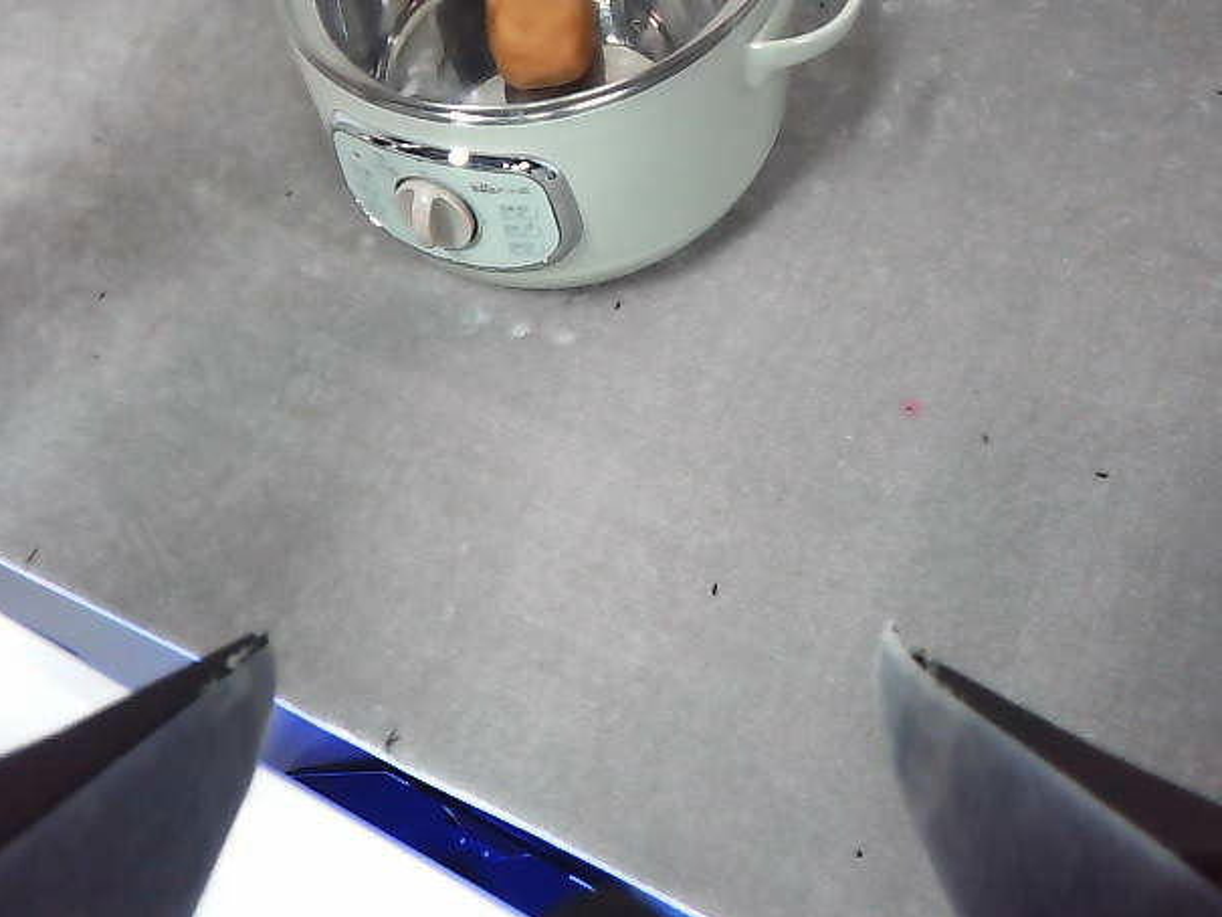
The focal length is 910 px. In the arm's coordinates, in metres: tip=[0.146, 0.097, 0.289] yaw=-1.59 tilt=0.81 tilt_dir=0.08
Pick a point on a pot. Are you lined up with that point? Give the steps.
Pot: at (572, 186)
Going straight down, the gripper lands at: (650, 822)
Offset right in the picture ≈ -0.026 m
Offset up in the picture ≈ 0.252 m
Picture right, in the arm's axes = (cos(yaw), sin(yaw)) = (cos(-1.59), sin(-1.59)) = (-0.019, -1.000)
Picture up, in the arm's axes = (-sin(yaw), cos(yaw)) = (1.000, -0.019)
Move = offset right · picture right + offset up · picture up = -0.026 · (-0.019, -1.000) + 0.252 · (1.000, -0.019) = (0.252, 0.021) m
Goal = tip + move = (0.146, 0.097) + (0.252, 0.021) = (0.398, 0.118) m
Distance to move = √(0.252² + 0.021²) = 0.253 m
Lined up (within 0.02 m)? 0.253 ≥ 0.02, so no
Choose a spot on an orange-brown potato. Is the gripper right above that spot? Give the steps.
Orange-brown potato: at (542, 39)
Going straight down, the gripper lands at: (650, 822)
Offset right in the picture ≈ -0.043 m
Offset up in the picture ≈ 0.345 m
Picture right, in the arm's axes = (cos(yaw), sin(yaw)) = (cos(-1.59), sin(-1.59)) = (-0.019, -1.000)
Picture up, in the arm's axes = (-sin(yaw), cos(yaw)) = (1.000, -0.019)
Move = offset right · picture right + offset up · picture up = -0.043 · (-0.019, -1.000) + 0.345 · (1.000, -0.019) = (0.346, 0.036) m
Goal = tip + move = (0.146, 0.097) + (0.346, 0.036) = (0.492, 0.133) m
Distance to move = √(0.346² + 0.036²) = 0.348 m
Lined up (within 0.02 m)? 0.348 ≥ 0.02, so no
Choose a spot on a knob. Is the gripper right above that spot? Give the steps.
Knob: at (443, 223)
Going straight down, the gripper lands at: (650, 822)
Offset right in the picture ≈ -0.087 m
Offset up in the picture ≈ 0.248 m
Picture right, in the arm's axes = (cos(yaw), sin(yaw)) = (cos(-1.59), sin(-1.59)) = (-0.019, -1.000)
Picture up, in the arm's axes = (-sin(yaw), cos(yaw)) = (1.000, -0.019)
Move = offset right · picture right + offset up · picture up = -0.087 · (-0.019, -1.000) + 0.248 · (1.000, -0.019) = (0.250, 0.082) m
Goal = tip + move = (0.146, 0.097) + (0.250, 0.082) = (0.396, 0.179) m
Distance to move = √(0.250² + 0.082²) = 0.263 m
Lined up (within 0.02 m)? 0.263 ≥ 0.02, so no
